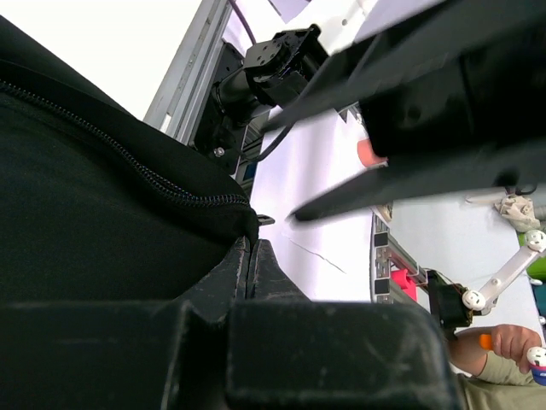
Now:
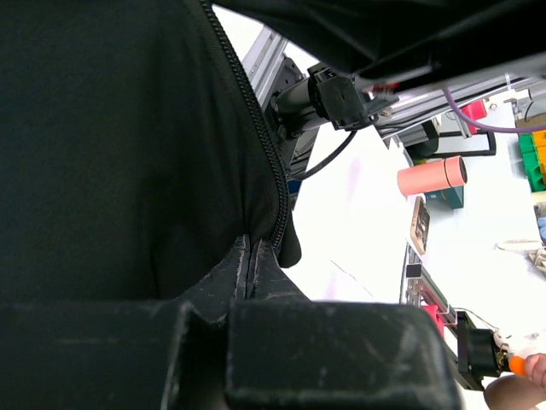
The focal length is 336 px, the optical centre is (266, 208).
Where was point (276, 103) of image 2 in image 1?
[218, 94]
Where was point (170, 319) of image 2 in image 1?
on the gripper
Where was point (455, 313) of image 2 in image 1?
[426, 272]
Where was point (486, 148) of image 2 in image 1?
hidden
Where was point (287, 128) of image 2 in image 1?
[233, 118]
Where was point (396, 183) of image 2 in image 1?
[356, 155]
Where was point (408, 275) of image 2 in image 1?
[376, 244]
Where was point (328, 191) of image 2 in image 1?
[285, 175]
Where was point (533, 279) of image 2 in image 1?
[499, 227]
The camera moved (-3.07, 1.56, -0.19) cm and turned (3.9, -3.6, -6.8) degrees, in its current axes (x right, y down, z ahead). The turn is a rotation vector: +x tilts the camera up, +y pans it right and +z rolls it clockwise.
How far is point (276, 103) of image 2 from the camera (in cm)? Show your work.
Match in image 1: (218, 94)
Lens distortion: small
Corrected for the turn = (218, 94) rotated by (-3.9, 3.6, 6.8) degrees = (252, 116)
Parallax in x = 252 - 276 = -24 px
Pixels from centre = 252 - 266 = -14 px
Depth = (focal length * move right - pixels from centre * move ahead) / parallax = (336 * (-3.07) - (-14) * (-0.19)) / (-24) = (-1031.52 - 2.66) / (-24) = -1034.18 / (-24) = 43.1 cm
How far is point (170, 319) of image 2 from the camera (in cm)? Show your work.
Match in image 1: it moves with the camera, so can't triangulate
Estimated depth: about 3.8 cm
